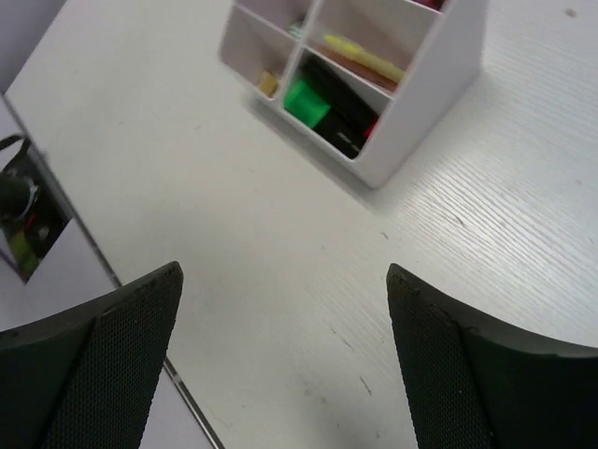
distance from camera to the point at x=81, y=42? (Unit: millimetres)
591 mm

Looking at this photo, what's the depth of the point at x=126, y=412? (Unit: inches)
4.0 in

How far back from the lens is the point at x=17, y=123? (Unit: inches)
24.5 in

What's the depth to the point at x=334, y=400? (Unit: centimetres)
30.9 cm

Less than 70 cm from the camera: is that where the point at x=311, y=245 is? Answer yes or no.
yes

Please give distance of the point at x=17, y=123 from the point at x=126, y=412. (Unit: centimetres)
71.9 cm

